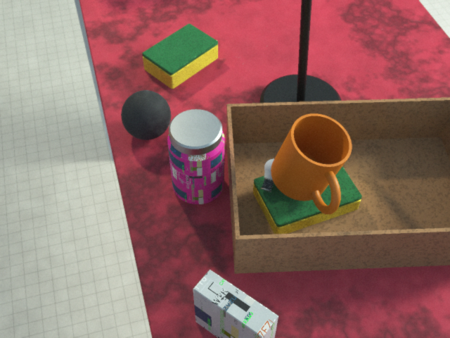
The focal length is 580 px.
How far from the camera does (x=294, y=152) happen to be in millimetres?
620

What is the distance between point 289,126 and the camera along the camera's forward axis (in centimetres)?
76.9

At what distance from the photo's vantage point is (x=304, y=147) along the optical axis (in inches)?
27.54

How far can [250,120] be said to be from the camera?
0.756 m

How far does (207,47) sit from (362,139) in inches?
10.53

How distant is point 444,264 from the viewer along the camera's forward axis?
2.225 ft

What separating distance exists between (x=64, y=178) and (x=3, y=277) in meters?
0.300

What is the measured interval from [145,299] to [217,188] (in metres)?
0.161

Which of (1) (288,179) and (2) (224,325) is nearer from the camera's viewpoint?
(2) (224,325)

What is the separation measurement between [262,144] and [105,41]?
0.326 metres

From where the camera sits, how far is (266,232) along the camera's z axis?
704mm

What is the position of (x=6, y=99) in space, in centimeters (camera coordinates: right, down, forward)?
(-63.6, -20.2, 169.4)

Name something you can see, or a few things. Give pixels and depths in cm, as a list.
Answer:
- jar (196, 155): 65.8 cm
- sponge (180, 55): 85.7 cm

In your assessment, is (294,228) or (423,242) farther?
(294,228)

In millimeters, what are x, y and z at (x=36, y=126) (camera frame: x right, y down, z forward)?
(-529, -119, 1629)

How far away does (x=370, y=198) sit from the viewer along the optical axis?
736mm

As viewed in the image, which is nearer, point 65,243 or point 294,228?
point 294,228

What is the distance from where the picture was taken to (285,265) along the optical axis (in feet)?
2.173
